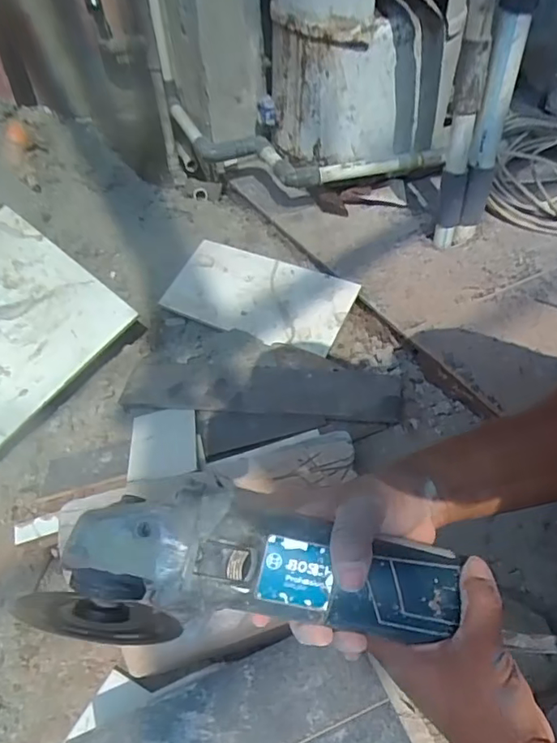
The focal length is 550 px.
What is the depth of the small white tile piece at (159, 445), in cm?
73.4
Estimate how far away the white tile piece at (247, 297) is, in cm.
87.6
